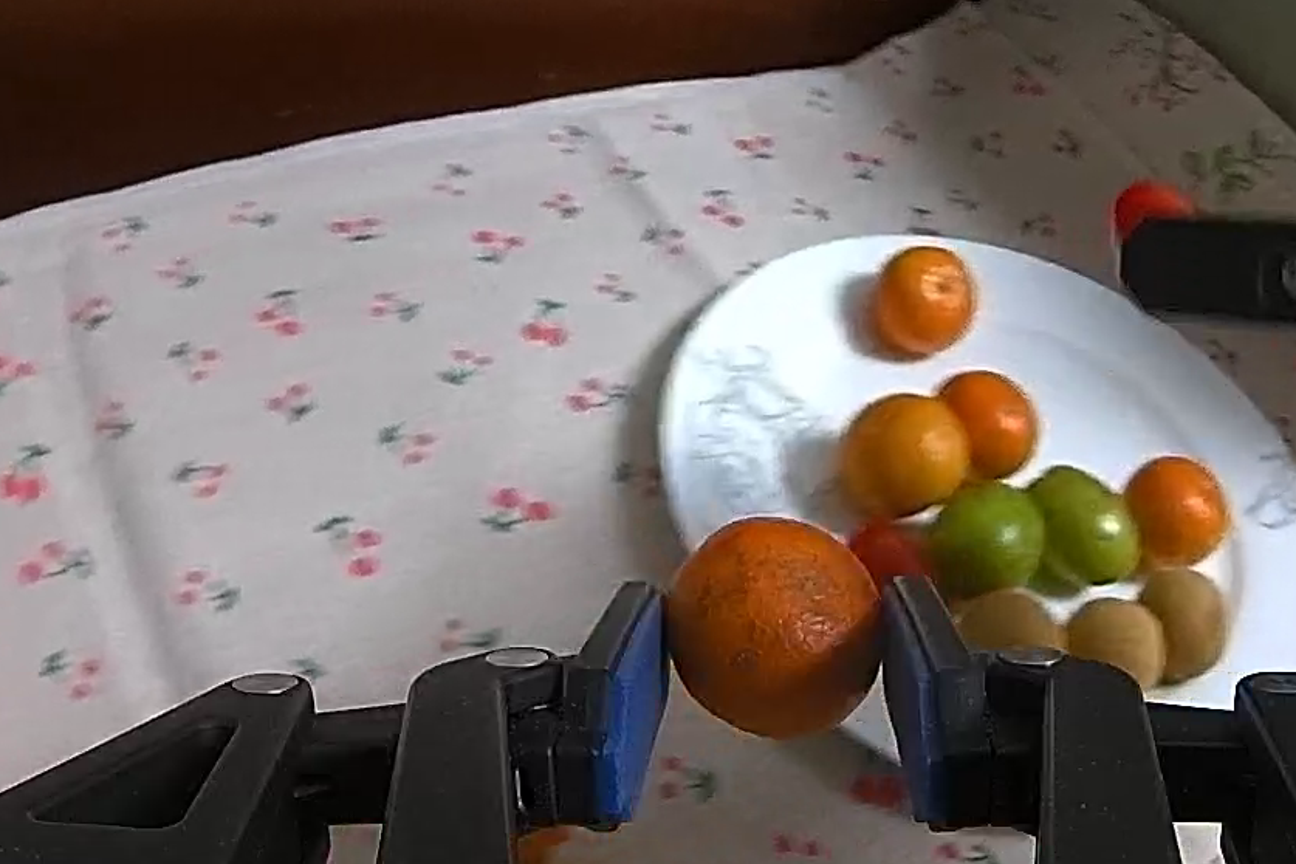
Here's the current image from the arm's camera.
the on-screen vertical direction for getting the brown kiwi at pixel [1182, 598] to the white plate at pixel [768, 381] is up
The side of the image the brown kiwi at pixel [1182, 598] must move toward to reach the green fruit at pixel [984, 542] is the left.
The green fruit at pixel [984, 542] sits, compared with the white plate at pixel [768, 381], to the right in the photo.
